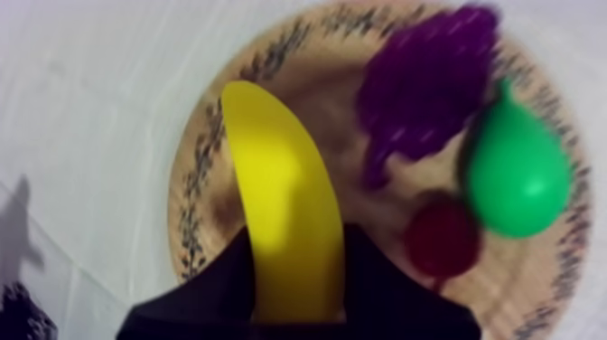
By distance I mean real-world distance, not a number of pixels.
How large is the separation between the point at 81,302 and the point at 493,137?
394 millimetres

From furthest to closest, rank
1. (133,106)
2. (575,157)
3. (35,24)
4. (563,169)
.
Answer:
(35,24) > (133,106) > (575,157) > (563,169)

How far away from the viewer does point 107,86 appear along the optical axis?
280 mm

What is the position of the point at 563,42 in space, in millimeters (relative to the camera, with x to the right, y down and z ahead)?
(183, -94, 197)

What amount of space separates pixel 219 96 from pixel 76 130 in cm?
17.7

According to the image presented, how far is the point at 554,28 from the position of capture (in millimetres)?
198

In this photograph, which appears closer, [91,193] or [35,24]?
[91,193]

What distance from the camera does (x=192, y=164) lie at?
0.812ft

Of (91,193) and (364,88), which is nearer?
(364,88)

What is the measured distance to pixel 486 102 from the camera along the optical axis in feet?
0.64

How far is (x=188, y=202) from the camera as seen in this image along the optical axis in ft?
0.82

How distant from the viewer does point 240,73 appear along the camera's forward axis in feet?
0.78

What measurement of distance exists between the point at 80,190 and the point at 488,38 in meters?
0.36

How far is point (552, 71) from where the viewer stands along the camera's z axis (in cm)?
20.0

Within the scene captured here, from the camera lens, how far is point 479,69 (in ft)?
0.56

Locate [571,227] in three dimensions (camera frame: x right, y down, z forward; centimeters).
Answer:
(17.5, 3.8, 19.0)

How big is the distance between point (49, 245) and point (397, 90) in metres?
0.38
